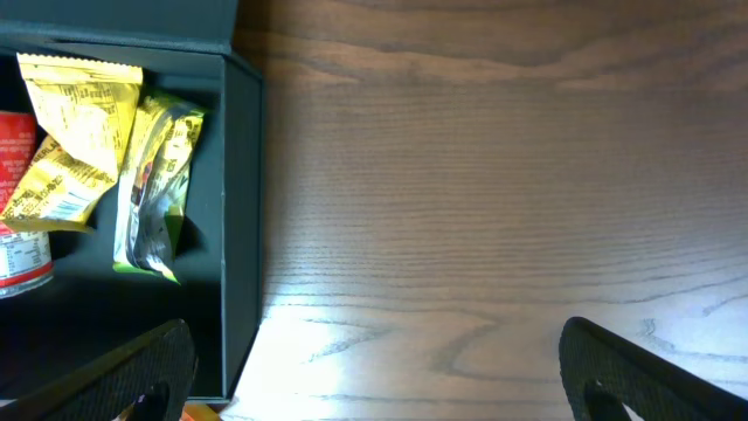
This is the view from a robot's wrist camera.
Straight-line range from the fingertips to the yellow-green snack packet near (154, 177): one hundred eighty-eight millimetres.
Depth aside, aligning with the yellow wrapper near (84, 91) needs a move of one hundred fifty-three millimetres to the left and forty-five millimetres up.
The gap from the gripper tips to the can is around two hundred twenty-eight millimetres.
